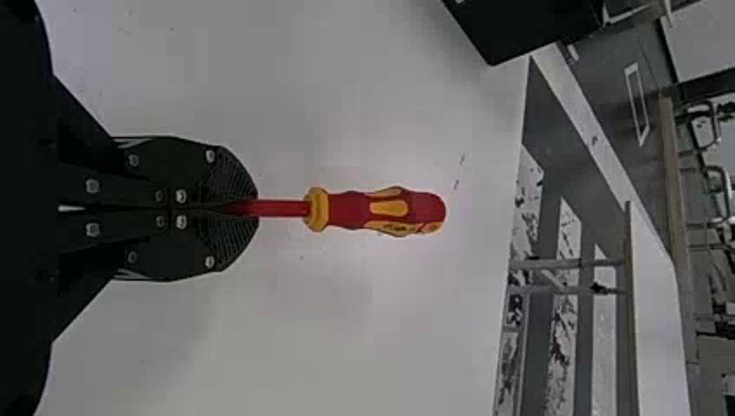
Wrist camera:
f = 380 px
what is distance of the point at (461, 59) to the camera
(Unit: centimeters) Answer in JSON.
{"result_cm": 50.5}
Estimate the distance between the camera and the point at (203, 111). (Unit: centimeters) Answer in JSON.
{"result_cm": 25.2}
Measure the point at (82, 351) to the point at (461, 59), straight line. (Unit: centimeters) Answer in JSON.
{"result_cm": 49.5}
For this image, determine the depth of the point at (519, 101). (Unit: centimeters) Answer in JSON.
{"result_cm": 61.3}
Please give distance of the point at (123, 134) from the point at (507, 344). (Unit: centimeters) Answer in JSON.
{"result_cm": 205.5}
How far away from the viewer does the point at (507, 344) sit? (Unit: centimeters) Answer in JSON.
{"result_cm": 193.7}
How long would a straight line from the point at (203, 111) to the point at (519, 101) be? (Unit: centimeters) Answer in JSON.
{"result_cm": 51.6}
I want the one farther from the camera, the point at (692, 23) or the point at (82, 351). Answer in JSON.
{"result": "point at (692, 23)"}
